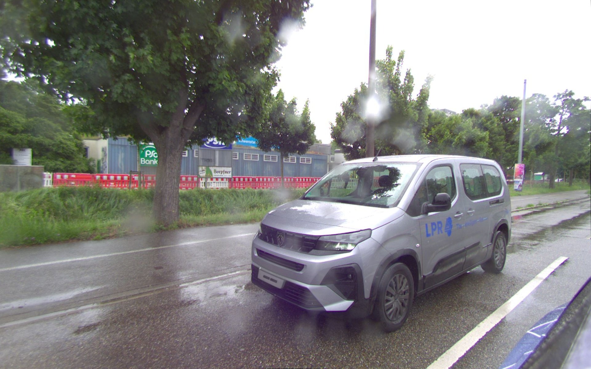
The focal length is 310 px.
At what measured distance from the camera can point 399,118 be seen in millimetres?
15158

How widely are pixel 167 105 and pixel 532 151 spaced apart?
40.1 meters

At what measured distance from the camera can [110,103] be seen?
6481 mm

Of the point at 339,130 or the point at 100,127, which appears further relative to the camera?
the point at 339,130

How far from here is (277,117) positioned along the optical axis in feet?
63.7

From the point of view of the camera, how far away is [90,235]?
6.67m

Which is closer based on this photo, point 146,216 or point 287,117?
point 146,216

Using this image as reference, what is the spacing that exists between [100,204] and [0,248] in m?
7.14

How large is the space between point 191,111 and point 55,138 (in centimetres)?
2601

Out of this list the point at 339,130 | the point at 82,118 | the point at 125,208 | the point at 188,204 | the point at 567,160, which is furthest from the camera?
the point at 567,160

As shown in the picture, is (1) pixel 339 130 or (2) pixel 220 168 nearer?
(2) pixel 220 168

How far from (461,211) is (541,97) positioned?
48756 millimetres

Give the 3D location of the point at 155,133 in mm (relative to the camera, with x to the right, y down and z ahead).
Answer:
(-3463, -1150, 7762)

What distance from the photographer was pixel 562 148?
42288 mm

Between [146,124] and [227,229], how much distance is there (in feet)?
10.4

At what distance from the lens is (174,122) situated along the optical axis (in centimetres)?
754

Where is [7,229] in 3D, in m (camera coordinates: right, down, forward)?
(-5.63, 0.93, 6.07)

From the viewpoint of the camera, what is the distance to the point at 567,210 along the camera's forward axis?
49.0 ft

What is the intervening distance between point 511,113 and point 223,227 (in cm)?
5754

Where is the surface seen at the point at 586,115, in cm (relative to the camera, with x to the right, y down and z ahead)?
(3411, -730, 3538)

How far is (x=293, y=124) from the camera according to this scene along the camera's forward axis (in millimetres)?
18487

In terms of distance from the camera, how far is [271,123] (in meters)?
21.8

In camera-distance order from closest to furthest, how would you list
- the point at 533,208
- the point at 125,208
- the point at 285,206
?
the point at 285,206 → the point at 125,208 → the point at 533,208
